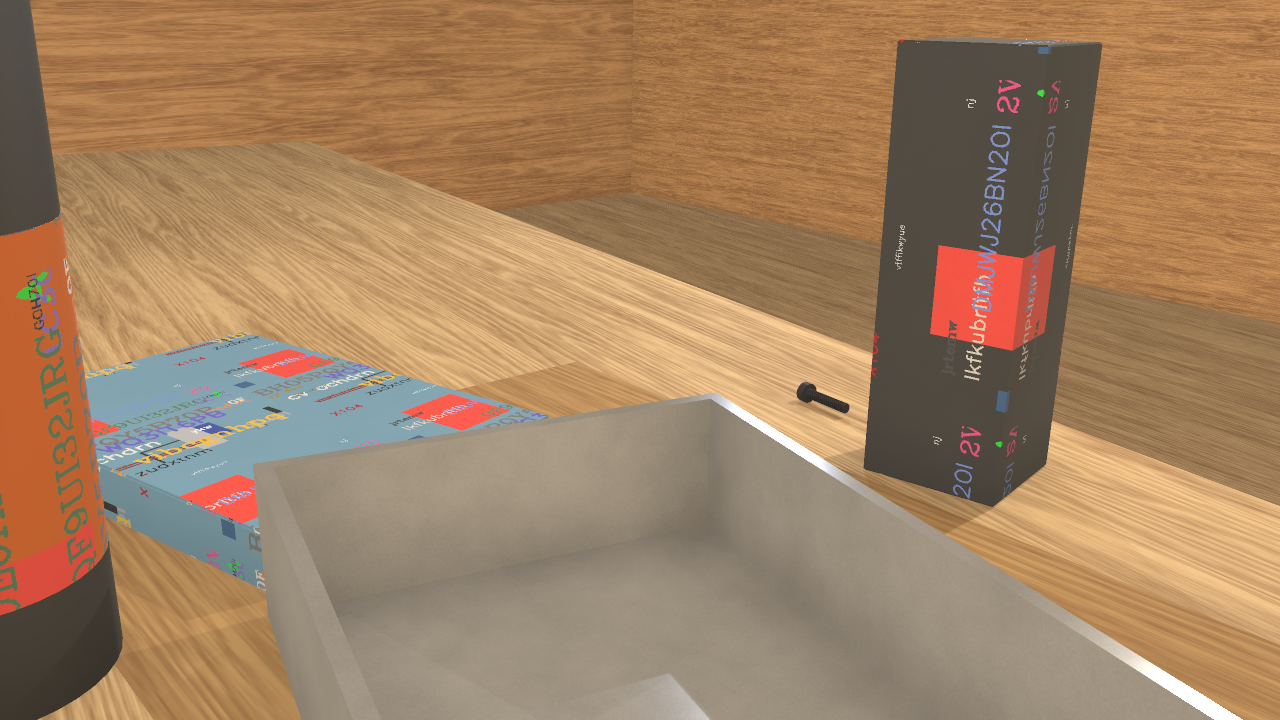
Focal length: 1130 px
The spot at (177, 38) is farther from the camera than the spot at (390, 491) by 313.6 centimeters.
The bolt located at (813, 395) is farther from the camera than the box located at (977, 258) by 14.8 centimeters.
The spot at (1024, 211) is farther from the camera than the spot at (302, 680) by 13.4 centimeters.
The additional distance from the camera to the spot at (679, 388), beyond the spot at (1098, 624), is 25.1 centimeters.
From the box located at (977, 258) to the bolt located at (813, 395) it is 16.9 centimeters.
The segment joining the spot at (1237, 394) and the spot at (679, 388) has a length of 225.1 centimeters.
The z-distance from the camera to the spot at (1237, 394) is 250.7 centimeters.
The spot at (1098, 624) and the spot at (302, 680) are 28.7 centimeters apart.
